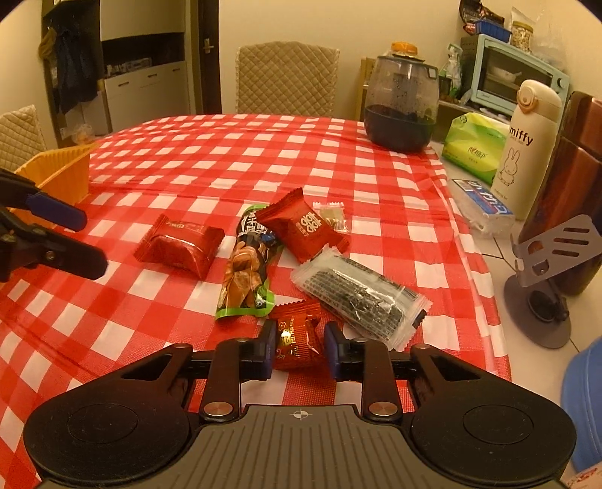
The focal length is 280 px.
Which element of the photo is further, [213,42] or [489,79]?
[213,42]

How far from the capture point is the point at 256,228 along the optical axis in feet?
0.732

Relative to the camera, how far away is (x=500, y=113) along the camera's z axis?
0.772 metres

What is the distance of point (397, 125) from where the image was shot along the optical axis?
0.395 metres

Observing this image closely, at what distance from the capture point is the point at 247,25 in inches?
39.91

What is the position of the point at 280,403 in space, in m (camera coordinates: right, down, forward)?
(-0.011, 0.078, 0.139)

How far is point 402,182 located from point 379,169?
4.4 cm

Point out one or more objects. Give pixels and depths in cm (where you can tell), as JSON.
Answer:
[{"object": "tiny clear sachet", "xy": [333, 216]}, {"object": "green-black snack bar", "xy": [247, 267], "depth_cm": 18.7}, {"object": "red checked tablecloth", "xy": [225, 150], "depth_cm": 40.5}, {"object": "red pouch", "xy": [303, 225], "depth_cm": 21.3}, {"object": "dark glass jar", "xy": [400, 105]}, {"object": "red packet", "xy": [178, 248], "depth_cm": 19.7}]

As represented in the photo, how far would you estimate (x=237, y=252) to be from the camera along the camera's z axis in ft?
0.639

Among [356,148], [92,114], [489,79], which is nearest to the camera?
[356,148]

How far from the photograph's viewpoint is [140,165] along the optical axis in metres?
0.378

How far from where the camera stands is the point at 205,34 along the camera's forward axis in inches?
90.24

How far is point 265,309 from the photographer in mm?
170

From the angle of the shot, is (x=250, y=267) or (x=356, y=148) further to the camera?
(x=356, y=148)

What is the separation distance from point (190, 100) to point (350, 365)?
3490mm

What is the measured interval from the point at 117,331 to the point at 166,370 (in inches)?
5.22

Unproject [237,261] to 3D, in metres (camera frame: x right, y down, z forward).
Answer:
(-0.042, 0.001, 0.188)

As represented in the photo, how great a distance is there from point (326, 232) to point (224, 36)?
1473 millimetres
